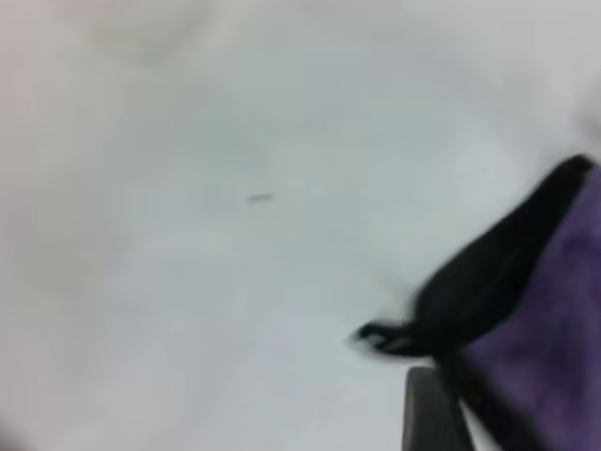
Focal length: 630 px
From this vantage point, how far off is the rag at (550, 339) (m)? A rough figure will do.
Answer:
around 0.28 meters
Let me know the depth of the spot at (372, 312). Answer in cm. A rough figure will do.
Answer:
around 32 centimeters
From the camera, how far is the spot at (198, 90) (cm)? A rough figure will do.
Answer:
around 33 centimeters
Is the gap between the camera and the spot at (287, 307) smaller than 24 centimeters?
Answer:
no
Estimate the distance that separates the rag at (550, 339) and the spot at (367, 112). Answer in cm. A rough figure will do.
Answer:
around 13 centimeters
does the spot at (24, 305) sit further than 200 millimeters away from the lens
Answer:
yes
